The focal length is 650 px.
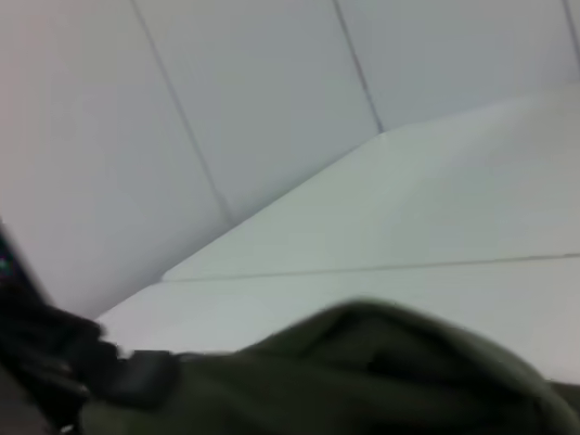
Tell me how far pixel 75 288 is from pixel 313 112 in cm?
55.0

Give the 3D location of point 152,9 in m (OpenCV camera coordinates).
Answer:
(-0.215, -0.326, 1.032)

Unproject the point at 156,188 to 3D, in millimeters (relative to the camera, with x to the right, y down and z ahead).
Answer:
(-208, -46, 1025)

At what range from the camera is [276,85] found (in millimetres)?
1185

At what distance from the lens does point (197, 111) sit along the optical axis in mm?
1078

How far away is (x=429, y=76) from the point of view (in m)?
1.215

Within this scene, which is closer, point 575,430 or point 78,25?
point 575,430

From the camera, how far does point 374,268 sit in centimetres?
63.2

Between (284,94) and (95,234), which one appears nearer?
(95,234)

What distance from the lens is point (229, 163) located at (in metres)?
1.115

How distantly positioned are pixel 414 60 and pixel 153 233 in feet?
1.909

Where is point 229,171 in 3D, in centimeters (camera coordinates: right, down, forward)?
(-10.3, -7.8, 111.4)

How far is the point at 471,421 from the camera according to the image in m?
0.342

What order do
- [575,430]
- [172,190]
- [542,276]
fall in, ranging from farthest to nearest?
[172,190] → [542,276] → [575,430]

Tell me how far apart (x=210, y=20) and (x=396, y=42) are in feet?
1.167

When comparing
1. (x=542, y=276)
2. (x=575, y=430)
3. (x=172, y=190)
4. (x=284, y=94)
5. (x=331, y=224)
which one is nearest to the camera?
(x=575, y=430)

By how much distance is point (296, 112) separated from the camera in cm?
121.3

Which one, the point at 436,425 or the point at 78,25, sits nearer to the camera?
the point at 436,425

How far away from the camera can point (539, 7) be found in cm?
102.8

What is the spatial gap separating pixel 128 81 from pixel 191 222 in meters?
0.239

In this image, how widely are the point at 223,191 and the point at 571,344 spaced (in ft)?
2.566

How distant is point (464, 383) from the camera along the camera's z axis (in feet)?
1.140

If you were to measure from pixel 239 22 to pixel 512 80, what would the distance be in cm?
47.8
